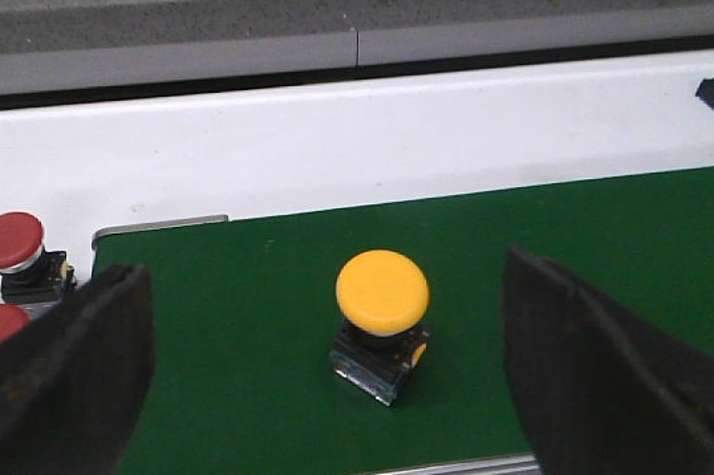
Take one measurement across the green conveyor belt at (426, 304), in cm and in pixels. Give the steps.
Physical span ≈ 14.3 cm
Opposite edges: (415, 201), (444, 461)
Apparent span = sqrt((444 - 415)^2 + (461 - 201)^2) = 262 px
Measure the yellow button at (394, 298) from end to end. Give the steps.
Physical span ≈ 3.8 cm
Opposite edges: (342, 272), (424, 313)
Apparent span = sqrt((424 - 342)^2 + (313 - 272)^2) = 92 px
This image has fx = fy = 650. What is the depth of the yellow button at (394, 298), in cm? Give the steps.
Depth = focal length * physical span / apparent span = 650 * 3.8 / 92 = 26.8 cm
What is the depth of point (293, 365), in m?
0.324
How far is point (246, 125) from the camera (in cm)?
53.2
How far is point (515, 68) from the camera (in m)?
0.570
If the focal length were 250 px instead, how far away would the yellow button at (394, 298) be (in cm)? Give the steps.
Depth = focal length * physical span / apparent span = 250 * 3.8 / 92 = 10.3 cm
